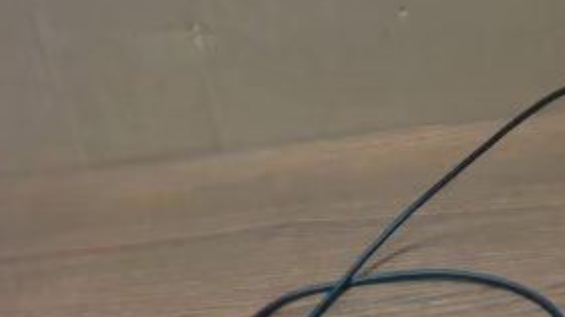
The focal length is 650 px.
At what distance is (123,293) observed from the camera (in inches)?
18.38

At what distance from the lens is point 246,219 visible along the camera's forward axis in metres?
0.53

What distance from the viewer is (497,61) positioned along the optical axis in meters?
0.58

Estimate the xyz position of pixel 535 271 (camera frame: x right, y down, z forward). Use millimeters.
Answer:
(158, 71, 390)

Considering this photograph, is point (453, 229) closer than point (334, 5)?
Yes

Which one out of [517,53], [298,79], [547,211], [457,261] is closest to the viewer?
[457,261]

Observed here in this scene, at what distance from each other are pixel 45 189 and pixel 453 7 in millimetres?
421

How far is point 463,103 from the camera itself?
60.6 centimetres

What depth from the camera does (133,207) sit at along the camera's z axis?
585 millimetres

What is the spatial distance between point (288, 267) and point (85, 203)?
24.3 cm

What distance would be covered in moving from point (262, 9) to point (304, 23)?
1.58 inches

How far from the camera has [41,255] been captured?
54.0cm

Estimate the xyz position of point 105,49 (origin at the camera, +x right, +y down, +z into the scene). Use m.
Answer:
(-0.163, -0.103, 0.641)

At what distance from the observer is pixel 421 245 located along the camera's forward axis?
0.44 m

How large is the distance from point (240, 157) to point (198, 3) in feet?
0.49

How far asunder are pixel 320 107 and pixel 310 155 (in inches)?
2.01

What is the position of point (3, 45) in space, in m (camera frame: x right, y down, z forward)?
(-0.260, -0.108, 0.656)

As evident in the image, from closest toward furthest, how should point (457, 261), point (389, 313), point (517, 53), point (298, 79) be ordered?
1. point (389, 313)
2. point (457, 261)
3. point (517, 53)
4. point (298, 79)

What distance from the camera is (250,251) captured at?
1.579 feet

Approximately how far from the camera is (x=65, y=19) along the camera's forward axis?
0.64 metres

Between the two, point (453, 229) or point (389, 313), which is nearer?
point (389, 313)

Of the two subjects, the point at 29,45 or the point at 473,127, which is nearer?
the point at 473,127

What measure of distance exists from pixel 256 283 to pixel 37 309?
0.15m
